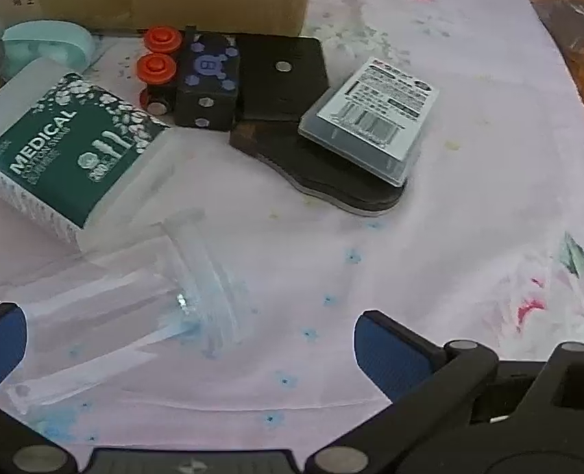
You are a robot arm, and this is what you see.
Operator: Distance of the surface at [494, 371] from the lens (millimetres)? Answer in a sentence.
Robot: It's roughly 88 millimeters from the lens.
Operator: i need the depth for the surface at [323, 113]
In millimetres, please. Answer in a sentence.
Robot: Its depth is about 232 millimeters.
Operator: Which of the surface at [140, 341] or the surface at [502, 211] is the shorter distance from the camera? Answer in a sentence.
Robot: Pretty sure it's the surface at [140, 341].
Operator: What's the camera's distance to the surface at [397, 23] (millimetres)? Tell me briefly.
Robot: Maybe 311 millimeters.
Operator: Depth of the surface at [72, 430] from the viewer (millimetres)? Answer in a sentence.
Robot: Its depth is about 171 millimeters.
Operator: Estimate the distance that separates the surface at [494, 371] and the surface at [72, 430]. In millimetres, please. Tell me briefly.
Robot: roughly 153 millimeters
Operator: If I drew a straight line from the surface at [323, 113] to the surface at [140, 341], how long would it be (millimetres)? Answer in a sentence.
Robot: It's about 129 millimeters.
